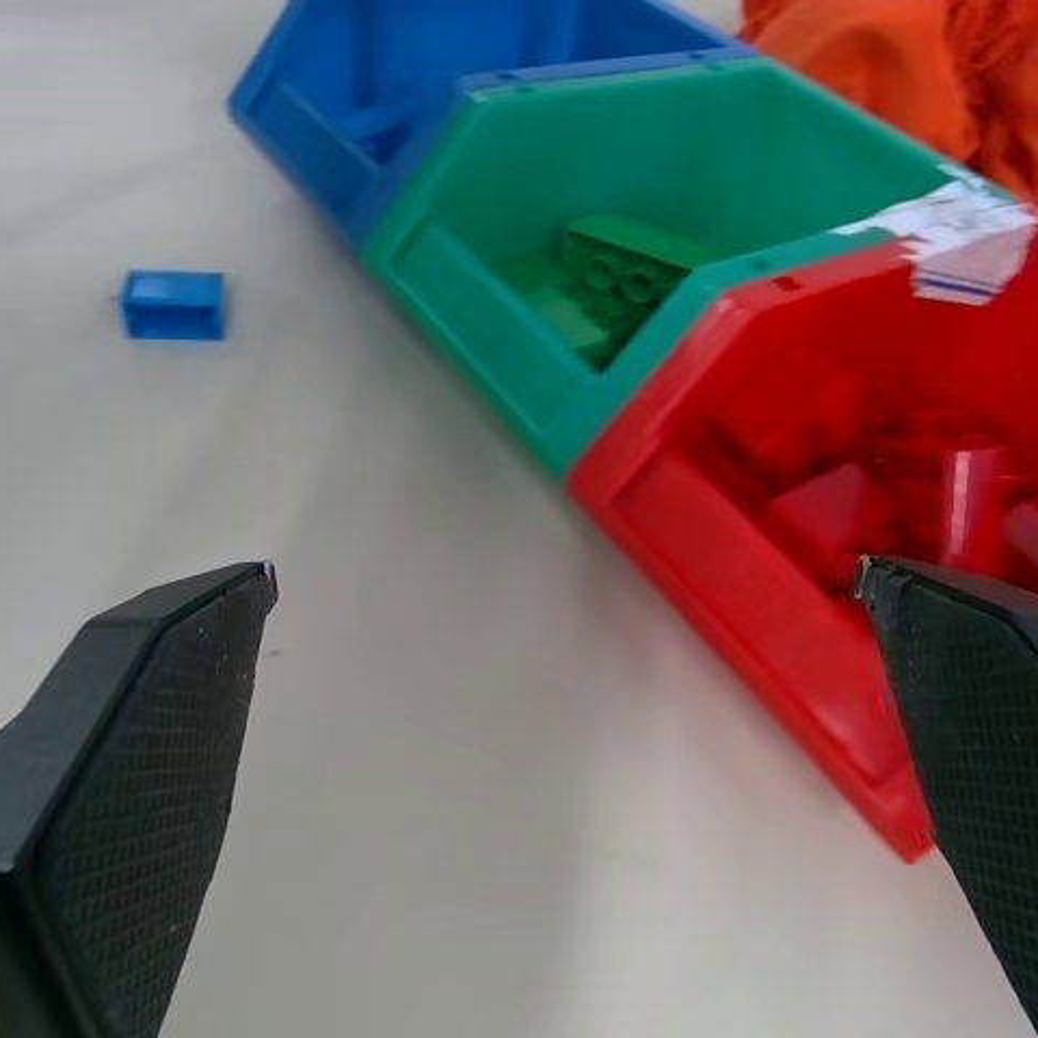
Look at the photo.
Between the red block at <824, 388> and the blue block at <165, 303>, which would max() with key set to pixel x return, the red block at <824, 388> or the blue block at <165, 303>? the red block
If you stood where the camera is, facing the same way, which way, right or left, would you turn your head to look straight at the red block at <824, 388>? right
